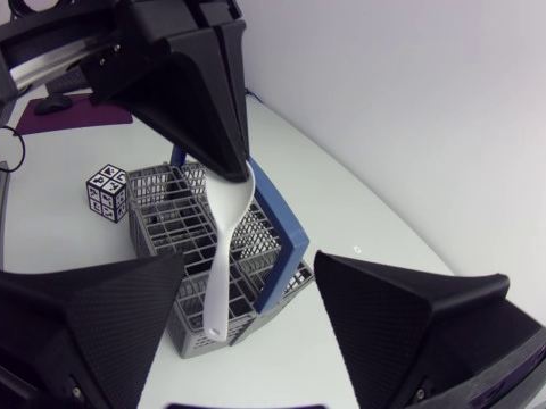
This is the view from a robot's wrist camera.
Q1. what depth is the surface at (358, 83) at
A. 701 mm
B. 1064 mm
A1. A

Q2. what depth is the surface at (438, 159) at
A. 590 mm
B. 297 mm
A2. A

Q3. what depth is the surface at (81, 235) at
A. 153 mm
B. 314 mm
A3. B

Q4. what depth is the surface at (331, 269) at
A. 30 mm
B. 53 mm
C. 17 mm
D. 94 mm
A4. D

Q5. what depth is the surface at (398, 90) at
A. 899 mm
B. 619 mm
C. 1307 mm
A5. B

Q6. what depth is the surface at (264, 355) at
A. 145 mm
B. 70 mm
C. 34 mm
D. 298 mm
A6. D

